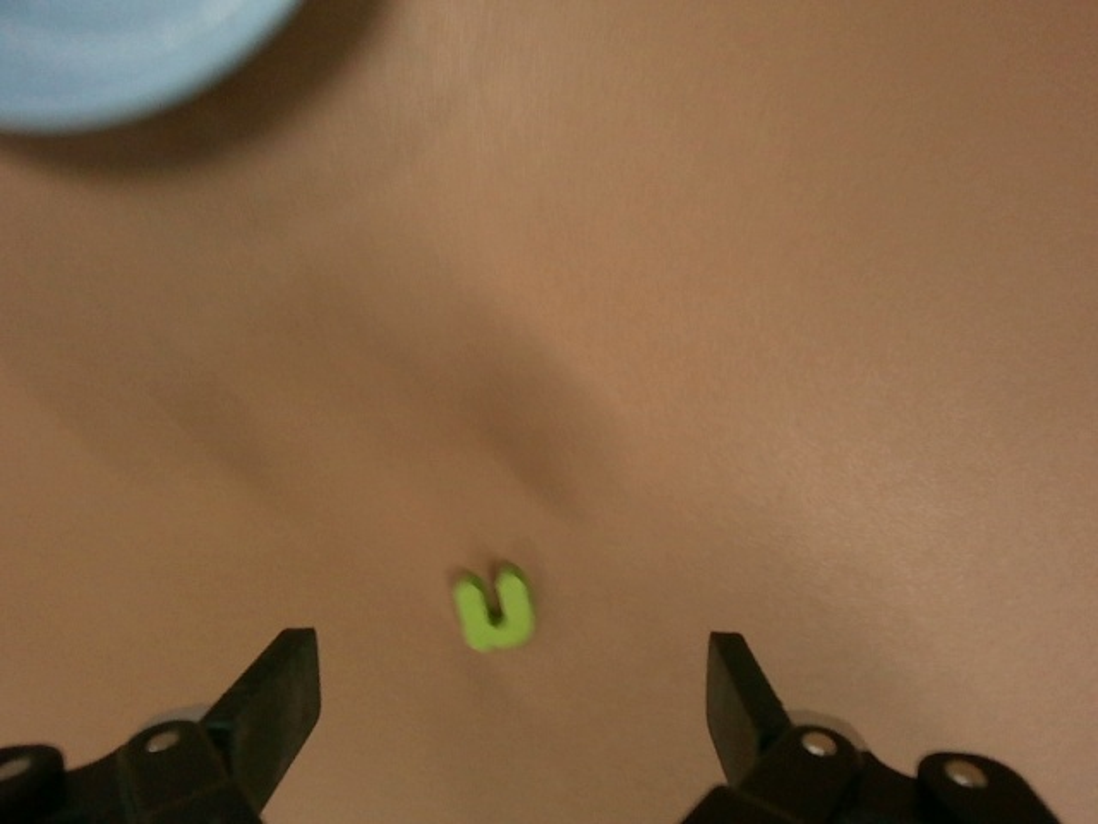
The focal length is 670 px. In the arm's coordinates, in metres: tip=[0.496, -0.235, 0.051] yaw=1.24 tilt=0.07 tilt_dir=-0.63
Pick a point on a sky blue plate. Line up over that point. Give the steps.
Sky blue plate: pixel (86, 64)
Where the gripper would land: (525, 587)
Error right in the picture: about -0.121 m
Error up in the picture: about 0.159 m
Picture right, in the arm's axes = (cos(yaw), sin(yaw)) = (cos(1.24), sin(1.24)) = (0.325, 0.946)
Picture up, in the arm's axes = (-sin(yaw), cos(yaw)) = (-0.946, 0.325)
Move = error right * picture right + error up * picture up = -0.121 * (0.325, 0.946) + 0.159 * (-0.946, 0.325) = (-0.190, -0.063) m
New position = tip + move = (0.496, -0.235) + (-0.190, -0.063) = (0.306, -0.298) m
Length of the move = sqrt((-0.190)^2 + (-0.063)^2) = 0.200 m
Lined up to begin with (within 0.02 m)? 0.200 >= 0.02, so no
